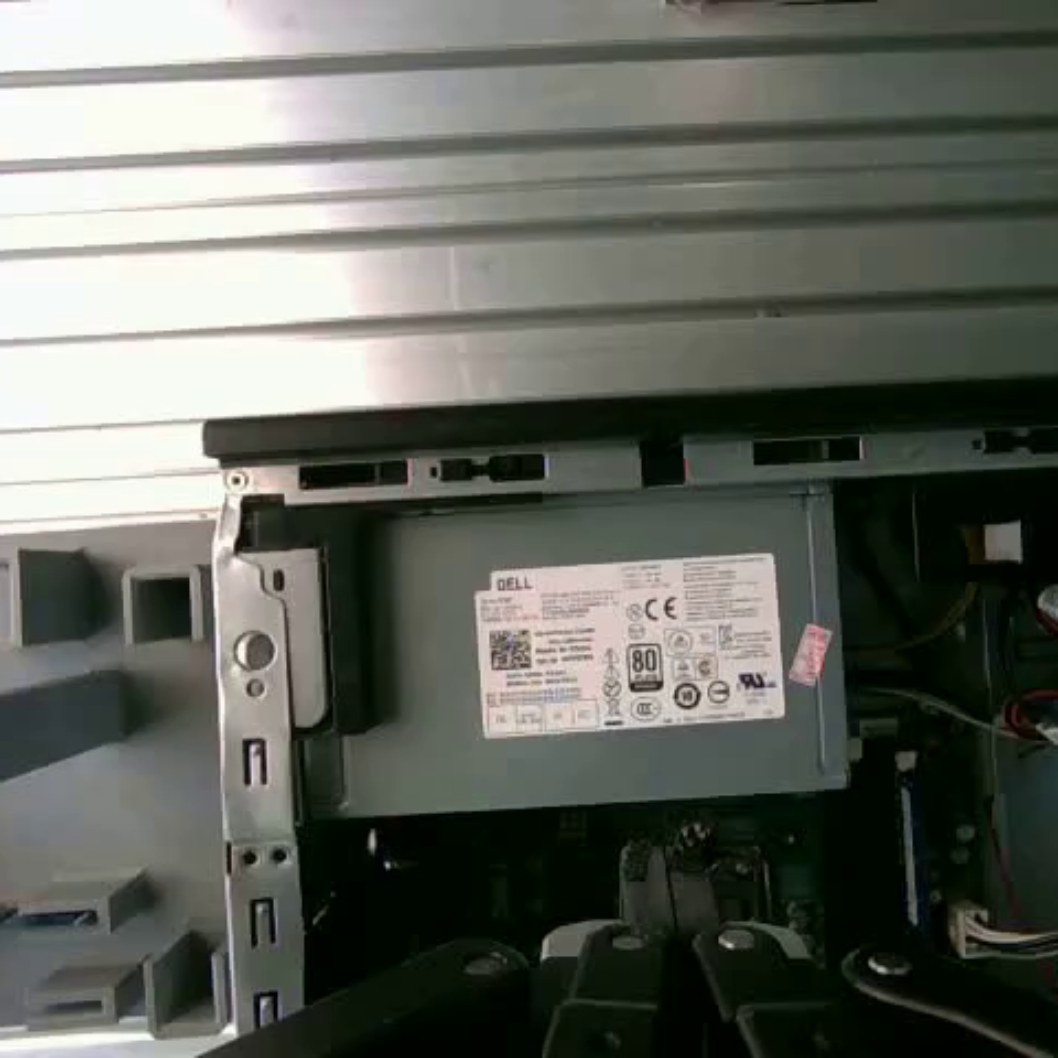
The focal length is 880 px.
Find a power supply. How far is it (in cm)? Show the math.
Position in the image: (580, 649)
Endpoints: (334, 662), (831, 636)
Apparent span = sqrt((831 - 334)^2 + (662 - 636)^2) = 498 px
Physical span ≈ 12.5 cm
Distance from the camera = focal length * physical span / apparent span = 880 * 12.5 / 498 = 22.1 cm
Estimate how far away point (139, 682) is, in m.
0.37
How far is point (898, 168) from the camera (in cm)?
38.8
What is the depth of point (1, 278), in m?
0.38
